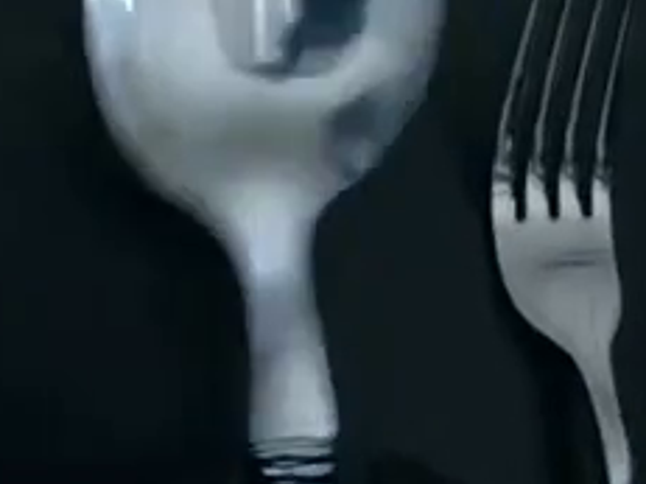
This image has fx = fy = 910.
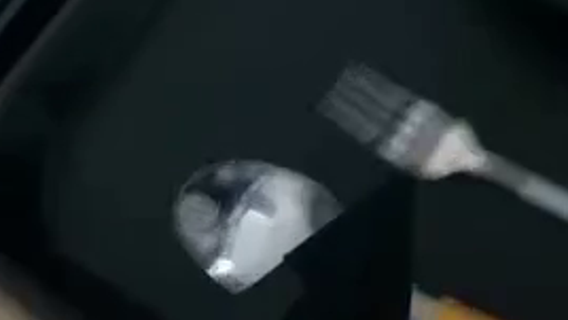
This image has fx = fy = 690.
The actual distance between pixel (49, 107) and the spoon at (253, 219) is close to 11.5 cm.
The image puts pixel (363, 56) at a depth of 28.3 cm.
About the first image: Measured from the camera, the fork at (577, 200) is 15.2 cm away.
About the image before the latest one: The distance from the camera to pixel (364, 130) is 11.3 cm.
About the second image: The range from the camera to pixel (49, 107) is 31.9 cm.
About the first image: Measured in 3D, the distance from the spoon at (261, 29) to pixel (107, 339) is 4.7 cm.
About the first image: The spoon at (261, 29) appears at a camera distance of 11.1 cm.
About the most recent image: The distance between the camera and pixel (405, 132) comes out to 26.1 cm.
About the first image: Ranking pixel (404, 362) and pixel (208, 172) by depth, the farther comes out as pixel (404, 362).
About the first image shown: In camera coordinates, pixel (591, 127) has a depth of 15.9 cm.
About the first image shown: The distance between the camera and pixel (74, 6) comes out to 13.3 cm.
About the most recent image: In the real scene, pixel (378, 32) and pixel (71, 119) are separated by 13.7 cm, point to point.
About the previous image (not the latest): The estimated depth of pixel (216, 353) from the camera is 12.8 cm.
